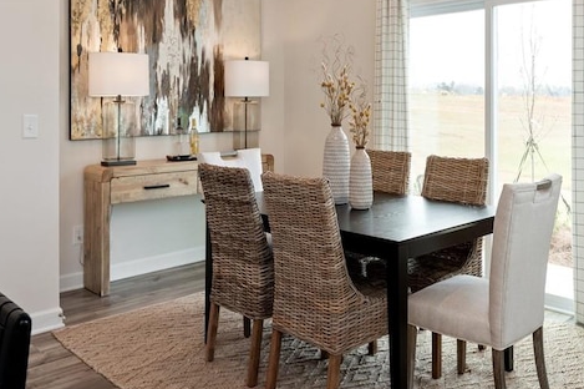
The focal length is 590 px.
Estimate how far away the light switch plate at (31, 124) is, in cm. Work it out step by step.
Endpoints: (30, 114), (30, 138)
True size ≈ 14.4 cm
Size in the image = 138 − 114 = 24 px
Depth = focal length × true size / size in the image = 590 × 14.4 / 24 = 354.0 cm
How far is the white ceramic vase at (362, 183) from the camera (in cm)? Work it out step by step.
Endpoints: (361, 147), (360, 210)
True size ≈ 31.8 cm
Size in the image = √((361 − 360)² + (210 − 147)²) = 63 px
Depth = focal length × true size / size in the image = 590 × 31.8 / 63 = 297.8 cm
